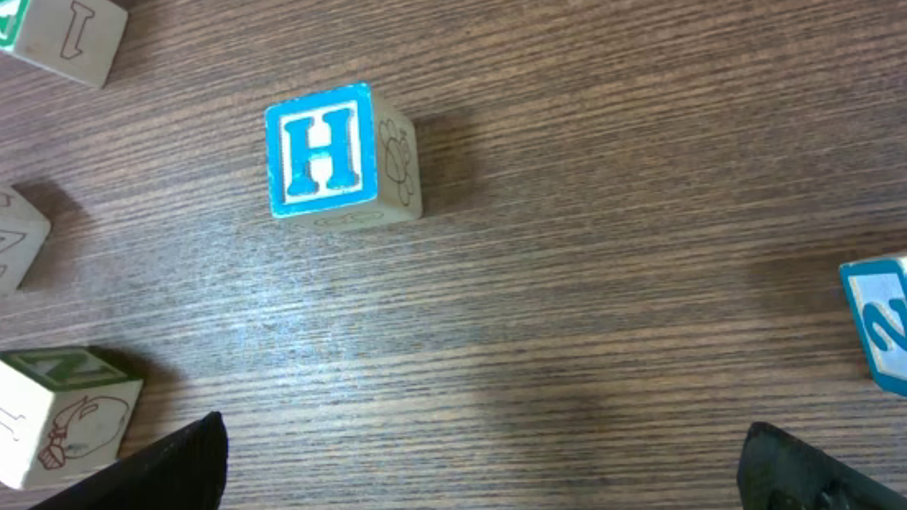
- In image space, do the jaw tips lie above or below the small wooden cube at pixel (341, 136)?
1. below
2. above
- 1.
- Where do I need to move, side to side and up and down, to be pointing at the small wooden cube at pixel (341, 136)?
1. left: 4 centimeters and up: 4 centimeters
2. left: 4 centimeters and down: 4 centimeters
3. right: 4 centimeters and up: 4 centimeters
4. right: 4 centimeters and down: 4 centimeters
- 1.
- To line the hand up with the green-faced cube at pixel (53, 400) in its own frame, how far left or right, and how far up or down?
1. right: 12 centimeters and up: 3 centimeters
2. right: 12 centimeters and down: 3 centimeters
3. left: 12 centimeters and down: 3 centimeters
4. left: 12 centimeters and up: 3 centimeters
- 3.
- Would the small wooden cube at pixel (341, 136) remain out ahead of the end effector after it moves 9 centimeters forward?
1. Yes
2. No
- 2.
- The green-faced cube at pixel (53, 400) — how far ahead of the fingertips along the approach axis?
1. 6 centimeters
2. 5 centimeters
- 2.
